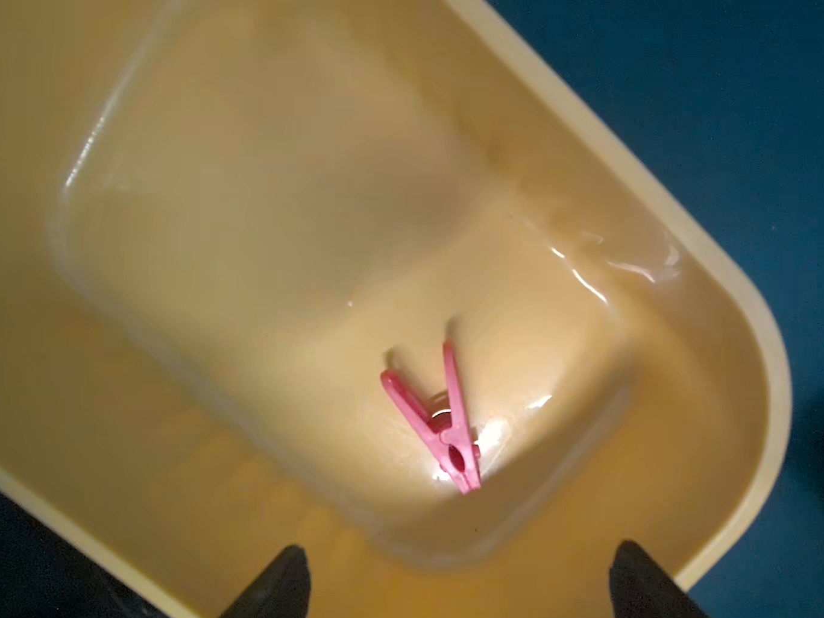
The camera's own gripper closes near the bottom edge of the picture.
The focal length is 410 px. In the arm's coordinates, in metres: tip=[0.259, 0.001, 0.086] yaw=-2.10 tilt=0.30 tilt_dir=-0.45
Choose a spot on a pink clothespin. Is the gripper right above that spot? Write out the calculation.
Pink clothespin: at (445, 425)
Where the gripper would land: (457, 443)
Gap right in the picture ≈ -0.005 m
Gap up in the picture ≈ 0.007 m
Picture right, in the arm's axes = (cos(yaw), sin(yaw)) = (cos(-2.10), sin(-2.10)) = (-0.505, -0.863)
Picture up, in the arm's axes = (-sin(yaw), cos(yaw)) = (0.863, -0.505)
Move = gap right × picture right + gap up × picture up = -0.005 × (-0.505, -0.863) + 0.007 × (0.863, -0.505) = (0.009, 0.001) m
Target = tip + move = (0.259, 0.001) + (0.009, 0.001) = (0.268, 0.002) m
Distance to move = √(0.009² + 0.001²) = 0.009 m
Lined up (within 0.02 m)? 0.009 < 0.02, so yes
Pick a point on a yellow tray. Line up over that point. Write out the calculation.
Yellow tray: at (247, 219)
Where the gripper would land: (457, 443)
Gap right in the picture ≈ -0.083 m
Gap up in the picture ≈ 0.083 m
Picture right, in the arm's axes = (cos(yaw), sin(yaw)) = (cos(-2.10), sin(-2.10)) = (-0.505, -0.863)
Picture up, in the arm's axes = (-sin(yaw), cos(yaw)) = (0.863, -0.505)
Move = gap right × picture right + gap up × picture up = -0.083 × (-0.505, -0.863) + 0.083 × (0.863, -0.505) = (0.114, 0.030) m
Target = tip + move = (0.259, 0.001) + (0.114, 0.030) = (0.373, 0.031) m
Distance to move = √(0.114² + 0.030²) = 0.118 m
Already lined up (within 0.02 m)? 0.118 ≥ 0.02, so no
